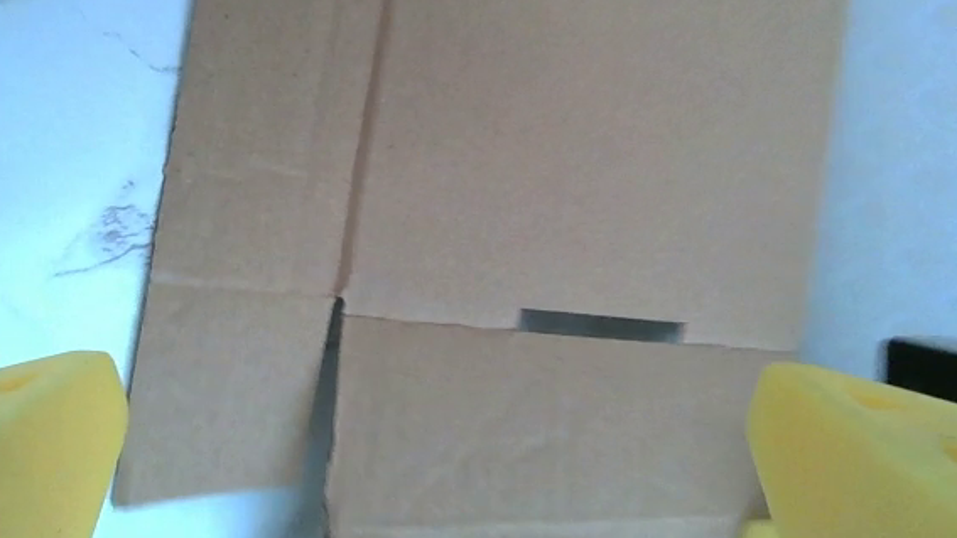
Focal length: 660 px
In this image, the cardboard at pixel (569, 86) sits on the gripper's right.
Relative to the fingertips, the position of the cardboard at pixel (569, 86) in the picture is higher.
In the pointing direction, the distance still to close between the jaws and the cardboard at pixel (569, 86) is 11.8 centimetres.
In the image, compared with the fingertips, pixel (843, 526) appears lower.
